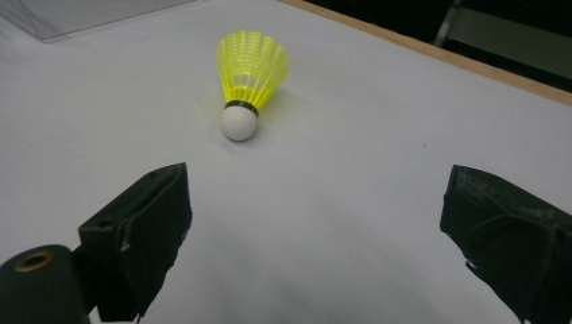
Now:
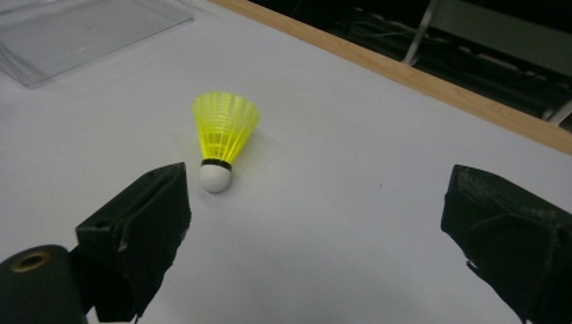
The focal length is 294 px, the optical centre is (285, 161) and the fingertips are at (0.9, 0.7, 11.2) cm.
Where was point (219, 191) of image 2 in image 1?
[243, 140]
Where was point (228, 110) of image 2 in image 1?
[257, 50]
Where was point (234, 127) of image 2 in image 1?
[262, 69]
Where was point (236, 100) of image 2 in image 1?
[266, 41]
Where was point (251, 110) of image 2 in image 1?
[281, 54]
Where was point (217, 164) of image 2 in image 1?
[243, 106]
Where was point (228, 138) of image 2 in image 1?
[256, 80]
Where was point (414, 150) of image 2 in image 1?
[455, 119]
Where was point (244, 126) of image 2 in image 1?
[274, 70]
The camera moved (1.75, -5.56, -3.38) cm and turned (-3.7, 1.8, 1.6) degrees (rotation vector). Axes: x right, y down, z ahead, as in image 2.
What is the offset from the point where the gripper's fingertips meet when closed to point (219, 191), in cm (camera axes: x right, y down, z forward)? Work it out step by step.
In image 1: (243, 140)
Lens distortion: small
With the camera's turn undone = (243, 140) rotated by (3.7, -1.8, -1.6) degrees = (232, 122)
Parallax in y = 122 - 191 = -69 px
Pixels from centre = 122 - 161 = -39 px
Depth = (focal length × move down - pixels from centre × move ahead) / parallax = (294 × (-5.56) - (-39) × (-3.38)) / (-69) = (-1634.64 - 131.82) / (-69) = -1766.46 / (-69) = 25.6 cm
Right of the camera = (x - centre x) × depth / focal length = (219 - 285) × 25.6 / 294 = -5.7 cm
Down from the camera = (y - centre y) × depth / focal length = (191 - 161) × 25.6 / 294 = 2.6 cm
From the fingertips = (right, down, depth) - fingertips = (-5.7, 2.6, 25.6) - (0.9, 0.7, 11.2) = (-6.6, 1.9, 14.4) cm
Is that point where the fingertips would close? no
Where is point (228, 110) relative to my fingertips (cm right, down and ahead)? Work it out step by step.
In image 1: (257, 50)
Lens distortion: small
With the camera's turn undone = (257, 50) rotated by (3.7, -1.8, -1.6) degrees = (243, 28)
Parallax in y = 28 - 110 = -82 px
Pixels from centre = 28 - 161 = -133 px
Depth = (focal length × move down - pixels from centre × move ahead) / parallax = (294 × (-5.56) - (-133) × (-3.38)) / (-82) = (-1634.64 - 449.54) / (-82) = -2084.18 / (-82) = 25.4 cm
Right of the camera = (x - centre x) × depth / focal length = (228 - 285) × 25.4 / 294 = -4.9 cm
Down from the camera = (y - centre y) × depth / focal length = (110 - 161) × 25.4 / 294 = -4.4 cm
From the fingertips = (right, down, depth) - fingertips = (-4.9, -4.4, 25.4) - (0.9, 0.7, 11.2) = (-5.8, -5.1, 14.2) cm
Is that point where the fingertips would close? no
